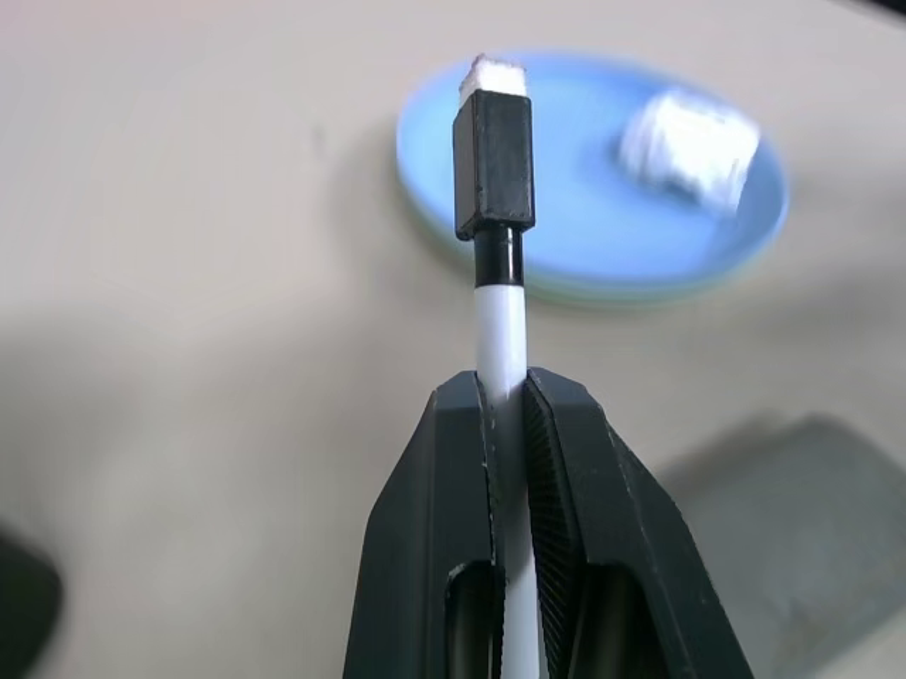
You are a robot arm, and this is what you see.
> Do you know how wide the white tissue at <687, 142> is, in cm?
6.4 cm
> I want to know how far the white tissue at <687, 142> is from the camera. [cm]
27.5 cm
